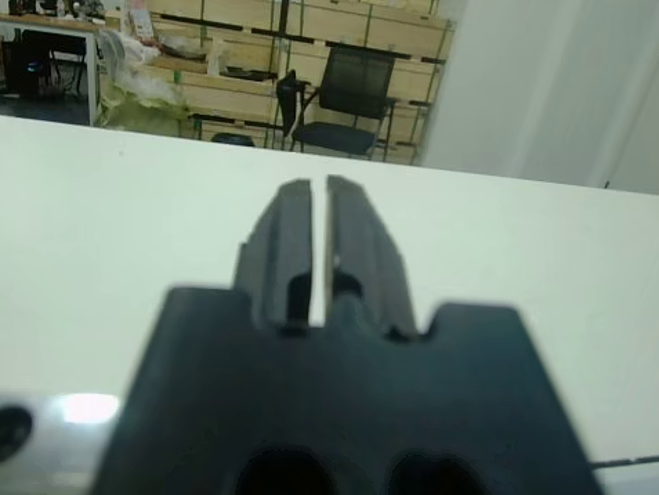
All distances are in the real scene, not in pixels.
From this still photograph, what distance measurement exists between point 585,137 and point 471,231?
297.6cm

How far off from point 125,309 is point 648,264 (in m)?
0.519

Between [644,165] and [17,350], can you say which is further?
[644,165]

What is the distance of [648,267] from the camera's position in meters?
0.453

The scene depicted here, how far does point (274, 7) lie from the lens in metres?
2.607

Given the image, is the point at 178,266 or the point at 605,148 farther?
the point at 605,148

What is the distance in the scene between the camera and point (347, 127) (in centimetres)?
267.8

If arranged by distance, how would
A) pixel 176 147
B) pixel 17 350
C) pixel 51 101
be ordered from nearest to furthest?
pixel 17 350 < pixel 176 147 < pixel 51 101

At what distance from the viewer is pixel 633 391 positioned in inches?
10.61

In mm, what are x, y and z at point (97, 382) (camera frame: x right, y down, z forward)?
(-117, 68, 207)

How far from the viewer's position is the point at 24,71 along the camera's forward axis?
2.927 m

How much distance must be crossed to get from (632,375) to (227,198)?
0.377m

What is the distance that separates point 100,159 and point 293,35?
2.529 meters

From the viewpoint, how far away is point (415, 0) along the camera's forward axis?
8.862 ft

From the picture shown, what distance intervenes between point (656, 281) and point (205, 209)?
0.463 meters

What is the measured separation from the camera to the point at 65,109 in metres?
2.896

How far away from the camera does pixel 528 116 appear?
2.804 m

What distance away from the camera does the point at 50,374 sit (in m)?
0.206

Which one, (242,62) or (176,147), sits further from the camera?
(242,62)

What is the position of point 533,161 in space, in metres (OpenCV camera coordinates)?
(1.461, -0.620, 2.932)

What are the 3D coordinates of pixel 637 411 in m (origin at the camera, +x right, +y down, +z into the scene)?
(0.185, 0.098, 0.255)

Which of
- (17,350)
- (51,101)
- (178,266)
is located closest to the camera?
(17,350)

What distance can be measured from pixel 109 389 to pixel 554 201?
0.624 meters
